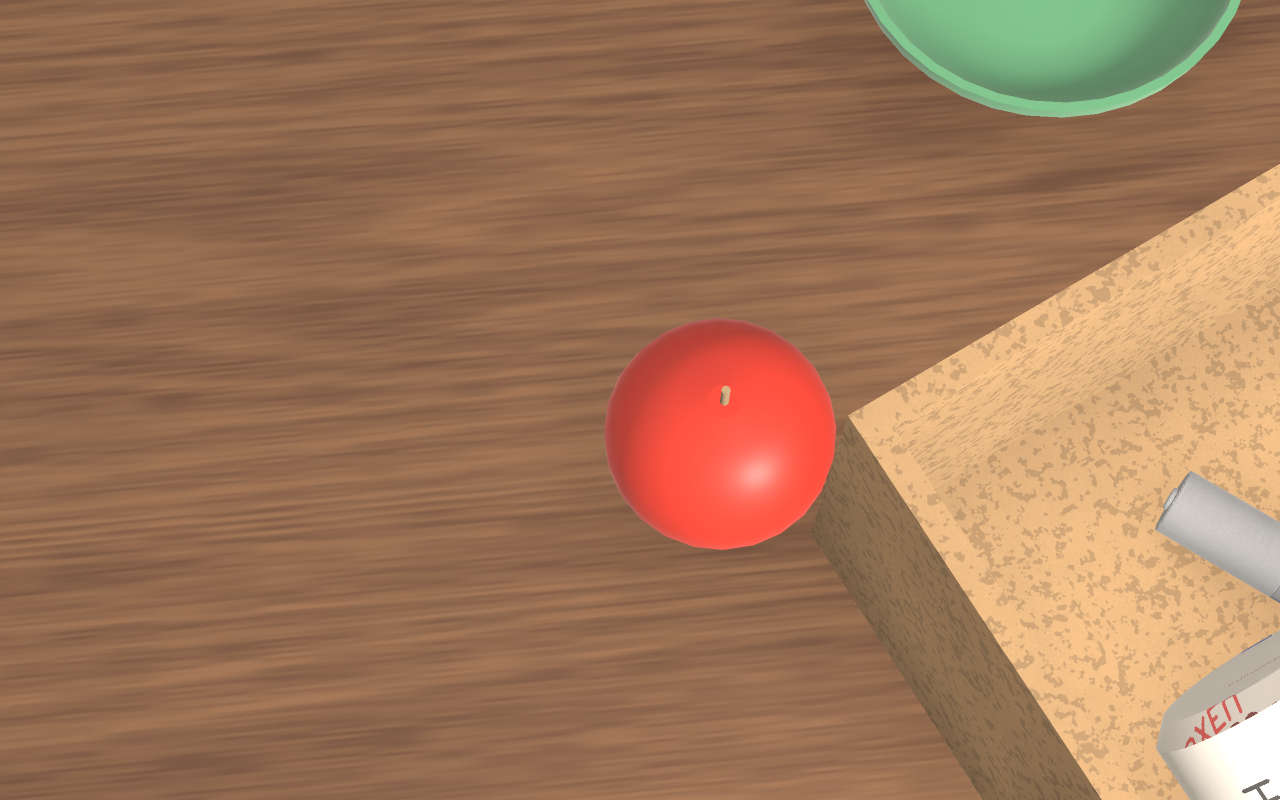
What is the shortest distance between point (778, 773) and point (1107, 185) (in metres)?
0.220

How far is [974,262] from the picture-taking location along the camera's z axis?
729mm

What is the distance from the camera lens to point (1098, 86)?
736 millimetres

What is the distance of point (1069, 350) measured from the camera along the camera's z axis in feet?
2.062

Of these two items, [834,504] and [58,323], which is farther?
[58,323]

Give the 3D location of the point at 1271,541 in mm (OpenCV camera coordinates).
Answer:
(188, 42, 677)

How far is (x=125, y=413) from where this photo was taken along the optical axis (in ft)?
2.334

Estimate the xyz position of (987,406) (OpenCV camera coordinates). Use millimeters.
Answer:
(97, 2, 634)

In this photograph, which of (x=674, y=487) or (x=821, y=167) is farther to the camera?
(x=821, y=167)

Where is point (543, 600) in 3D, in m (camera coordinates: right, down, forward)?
(-0.029, 0.061, 0.694)

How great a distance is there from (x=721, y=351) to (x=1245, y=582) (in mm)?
176

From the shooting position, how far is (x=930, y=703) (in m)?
0.673

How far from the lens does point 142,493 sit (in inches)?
27.69

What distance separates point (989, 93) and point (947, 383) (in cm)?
15.3

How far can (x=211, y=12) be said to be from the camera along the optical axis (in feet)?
2.475

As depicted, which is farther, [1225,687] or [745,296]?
[745,296]

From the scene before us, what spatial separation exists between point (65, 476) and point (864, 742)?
0.258 meters

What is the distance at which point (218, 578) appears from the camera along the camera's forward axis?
695 millimetres

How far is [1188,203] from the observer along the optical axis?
73.6 centimetres

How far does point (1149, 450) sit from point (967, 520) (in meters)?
0.062

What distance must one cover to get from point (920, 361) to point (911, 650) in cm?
10.4
